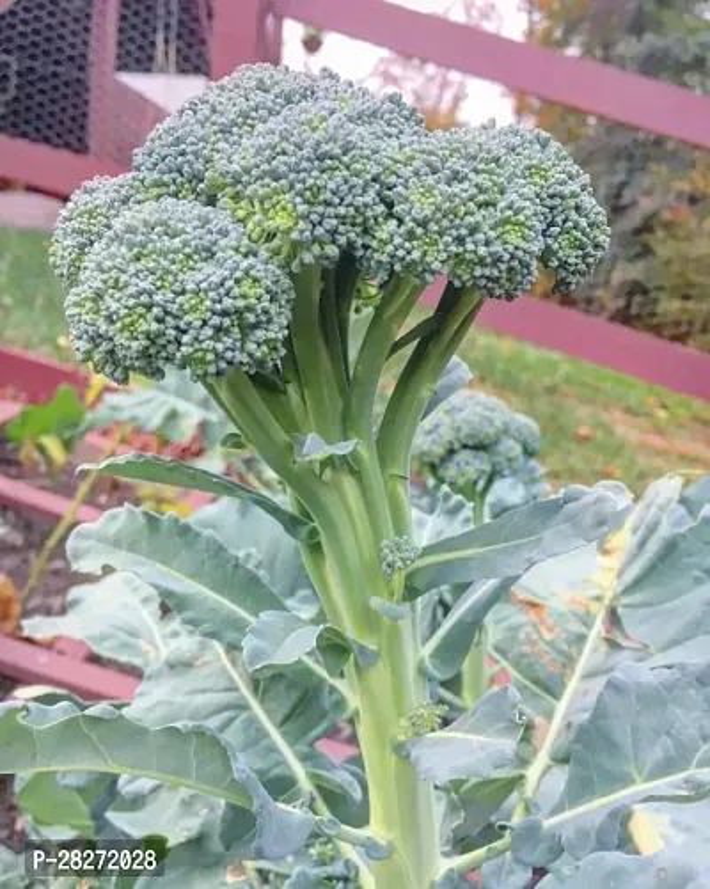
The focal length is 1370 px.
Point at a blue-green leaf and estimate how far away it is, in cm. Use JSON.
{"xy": [201, 483], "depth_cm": 39.2}
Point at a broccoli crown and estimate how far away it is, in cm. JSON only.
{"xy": [302, 208], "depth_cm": 35.9}
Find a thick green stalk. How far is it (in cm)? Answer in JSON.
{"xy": [419, 396], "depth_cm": 40.2}
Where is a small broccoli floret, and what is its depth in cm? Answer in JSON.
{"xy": [178, 295], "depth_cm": 36.1}
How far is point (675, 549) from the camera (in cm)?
48.9
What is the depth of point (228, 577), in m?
0.432
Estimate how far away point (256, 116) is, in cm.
38.8
